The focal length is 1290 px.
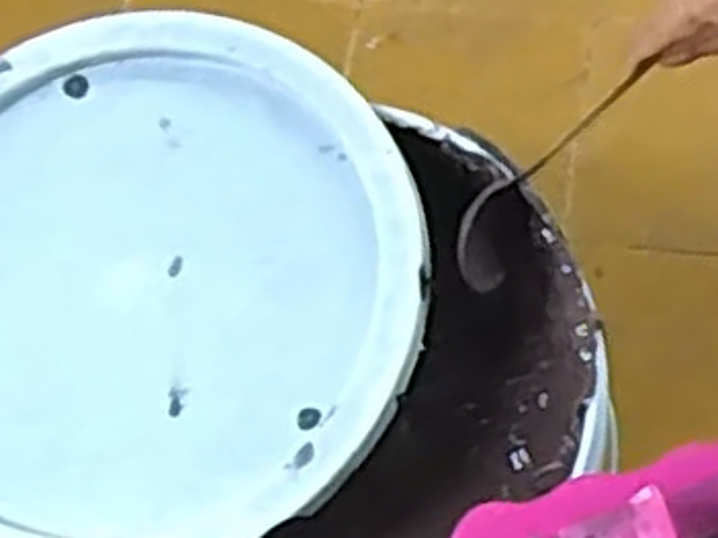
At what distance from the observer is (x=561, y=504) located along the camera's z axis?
33.7 centimetres

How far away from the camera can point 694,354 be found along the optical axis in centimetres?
95.9

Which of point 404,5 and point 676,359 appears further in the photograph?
point 404,5

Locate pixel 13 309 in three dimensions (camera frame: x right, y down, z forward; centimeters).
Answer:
(-17.3, 2.1, 68.5)

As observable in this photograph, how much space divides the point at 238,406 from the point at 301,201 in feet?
0.366

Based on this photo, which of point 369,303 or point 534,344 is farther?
point 534,344

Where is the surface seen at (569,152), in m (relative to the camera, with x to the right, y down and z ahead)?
(0.169, -0.094, 1.028)

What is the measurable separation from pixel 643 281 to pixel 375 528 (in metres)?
0.378

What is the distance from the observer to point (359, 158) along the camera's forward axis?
66.8 centimetres

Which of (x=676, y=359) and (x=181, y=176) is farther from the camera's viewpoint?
(x=676, y=359)

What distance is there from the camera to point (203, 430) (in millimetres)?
638

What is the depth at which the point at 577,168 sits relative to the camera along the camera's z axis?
103.1 cm

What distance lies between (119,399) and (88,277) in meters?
0.070

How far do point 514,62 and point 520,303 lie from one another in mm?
395

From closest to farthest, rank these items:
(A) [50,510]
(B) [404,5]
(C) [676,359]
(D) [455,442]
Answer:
(A) [50,510]
(D) [455,442]
(C) [676,359]
(B) [404,5]

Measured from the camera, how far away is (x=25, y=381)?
0.665 meters

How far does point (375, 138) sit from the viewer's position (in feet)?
2.197

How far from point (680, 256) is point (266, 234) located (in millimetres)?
433

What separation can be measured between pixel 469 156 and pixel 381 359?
12.1 centimetres

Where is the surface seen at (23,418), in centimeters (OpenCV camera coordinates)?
(-16.1, 7.3, 65.6)

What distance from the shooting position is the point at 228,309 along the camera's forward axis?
0.665 meters

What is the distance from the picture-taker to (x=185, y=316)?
2.193 feet

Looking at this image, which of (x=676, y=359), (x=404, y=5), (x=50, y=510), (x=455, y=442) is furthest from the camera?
(x=404, y=5)
